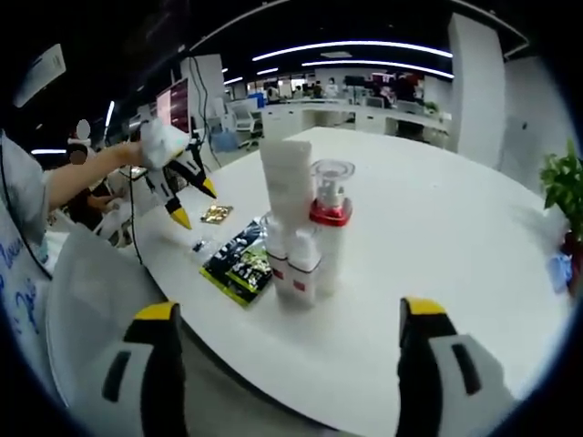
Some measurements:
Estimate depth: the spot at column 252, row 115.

The spot at column 252, row 115 sits about 301.0 cm away.

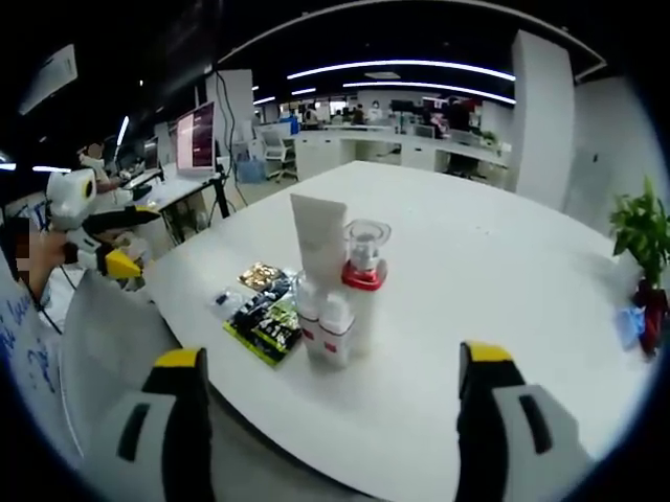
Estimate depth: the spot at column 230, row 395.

The spot at column 230, row 395 sits about 20.2 cm away.

